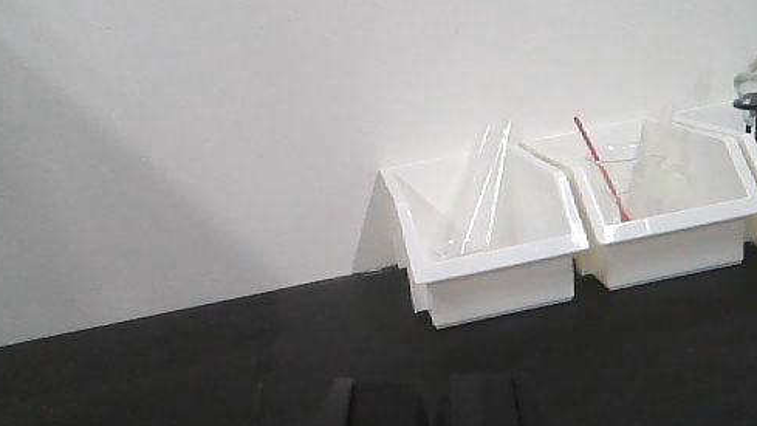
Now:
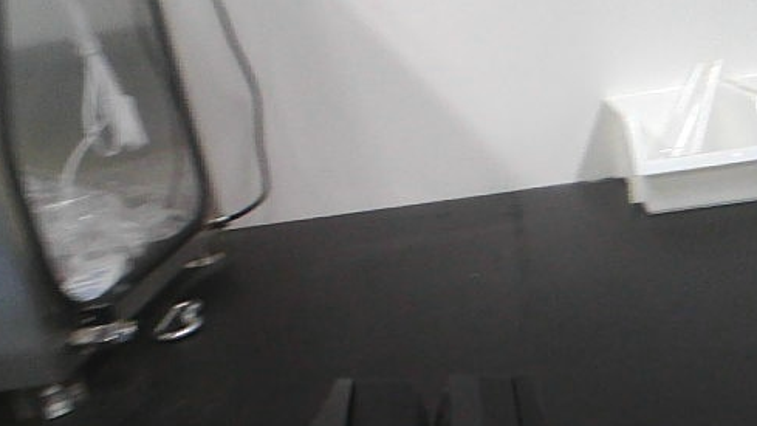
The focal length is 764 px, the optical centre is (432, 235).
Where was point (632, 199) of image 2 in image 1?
[415, 306]
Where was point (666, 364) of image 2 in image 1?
out of view
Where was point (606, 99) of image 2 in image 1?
[381, 170]
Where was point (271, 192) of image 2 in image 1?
out of view
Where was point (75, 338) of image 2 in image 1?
out of view
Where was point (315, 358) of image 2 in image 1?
out of view
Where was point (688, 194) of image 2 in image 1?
[481, 301]
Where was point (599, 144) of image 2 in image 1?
[378, 225]
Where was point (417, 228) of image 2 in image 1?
[128, 364]
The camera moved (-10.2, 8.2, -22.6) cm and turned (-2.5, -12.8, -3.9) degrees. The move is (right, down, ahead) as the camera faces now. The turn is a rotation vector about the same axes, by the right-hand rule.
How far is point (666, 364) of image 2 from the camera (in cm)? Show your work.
In image 1: out of view, so can't triangulate
Estimated depth ≈ 54.6 cm
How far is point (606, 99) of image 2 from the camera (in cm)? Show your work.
In image 1: (381, 170)
Lens distortion: small
Without the rotation = (381, 170) rotated by (2.5, 12.8, 3.9) degrees = (559, 138)
Disparity in x = 559 - 606 = -47 px
Pixels from centre = 559 - 432 = 127 px
Depth = (focal length * move right - pixels from centre * move ahead) / disparity = (764 * (-10.2) - 127 * (-22.6)) / (-47) = (-7792.8 - (-2870.2)) / (-47) = -4922.6 / (-47) = 104.7 cm
